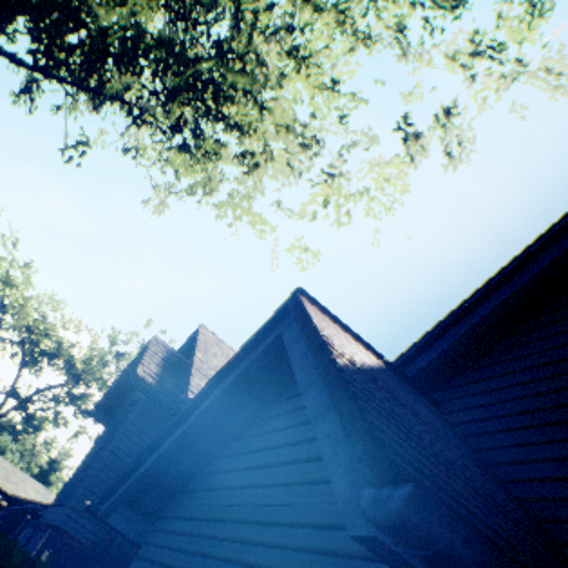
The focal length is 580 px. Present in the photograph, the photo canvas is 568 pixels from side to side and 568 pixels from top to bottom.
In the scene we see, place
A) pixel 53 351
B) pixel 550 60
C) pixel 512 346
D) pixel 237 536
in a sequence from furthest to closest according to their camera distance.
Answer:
pixel 53 351, pixel 550 60, pixel 512 346, pixel 237 536

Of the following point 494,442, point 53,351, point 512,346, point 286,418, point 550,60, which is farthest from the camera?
point 53,351

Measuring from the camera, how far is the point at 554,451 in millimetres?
4177

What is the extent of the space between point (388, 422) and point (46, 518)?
548 inches

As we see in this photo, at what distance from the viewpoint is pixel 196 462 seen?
5.87 metres

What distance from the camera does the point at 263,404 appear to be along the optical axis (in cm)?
562

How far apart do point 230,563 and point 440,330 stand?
2931 millimetres

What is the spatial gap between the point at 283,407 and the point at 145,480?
1752 mm

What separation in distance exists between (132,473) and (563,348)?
4.20m

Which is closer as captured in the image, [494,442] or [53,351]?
[494,442]

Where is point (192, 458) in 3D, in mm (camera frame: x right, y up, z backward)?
(-964, -1873, -5858)

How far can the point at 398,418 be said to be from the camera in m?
3.15

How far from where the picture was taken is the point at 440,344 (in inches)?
221

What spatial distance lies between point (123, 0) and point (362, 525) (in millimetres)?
14645

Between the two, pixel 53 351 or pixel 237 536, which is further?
pixel 53 351

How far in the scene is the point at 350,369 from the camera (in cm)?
339

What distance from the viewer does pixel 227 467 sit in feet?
17.7

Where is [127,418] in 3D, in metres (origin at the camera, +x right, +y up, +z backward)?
(-3.89, -3.39, -13.67)

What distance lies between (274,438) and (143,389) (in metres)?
8.44

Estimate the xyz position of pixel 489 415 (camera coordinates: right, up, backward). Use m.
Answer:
(1.65, -1.13, -5.00)

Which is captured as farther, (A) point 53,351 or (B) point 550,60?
(A) point 53,351

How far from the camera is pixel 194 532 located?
4867 mm

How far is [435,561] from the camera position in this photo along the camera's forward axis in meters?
1.89
